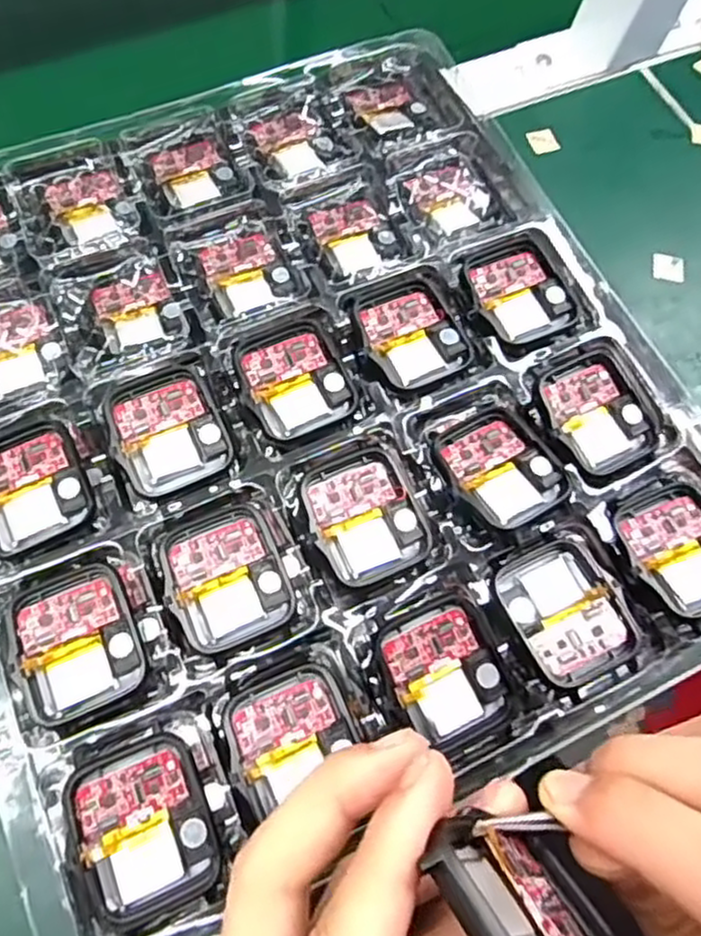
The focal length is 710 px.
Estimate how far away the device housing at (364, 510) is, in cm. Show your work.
Edges: (336, 460), (392, 576)
True size ≈ 4.4 cm
Size in pixels = √((392 − 336)² + (576 − 460)²) = 129 px
Distance = focal length × true size / size in pixels = 710 × 4.4 / 129 = 24.2 cm
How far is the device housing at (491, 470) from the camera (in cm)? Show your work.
Edges: (456, 423), (540, 516)
True size ≈ 4.4 cm
Size in pixels = √((540 − 456)² + (516 − 423)²) = 125 px
Distance = focal length × true size / size in pixels = 710 × 4.4 / 125 = 25.0 cm
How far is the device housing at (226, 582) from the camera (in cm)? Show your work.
Edges: (202, 524), (249, 641)
True size ≈ 4.1 cm
Size in pixels = √((249 − 202)² + (641 − 524)²) = 126 px
Distance = focal length × true size / size in pixels = 710 × 4.1 / 126 = 23.1 cm
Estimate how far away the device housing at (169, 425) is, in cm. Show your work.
Edges: (143, 377), (187, 487)
True size ≈ 4.2 cm
Size in pixels = √((187 − 143)² + (487 − 377)²) = 118 px
Distance = focal length × true size / size in pixels = 710 × 4.2 / 118 = 25.3 cm
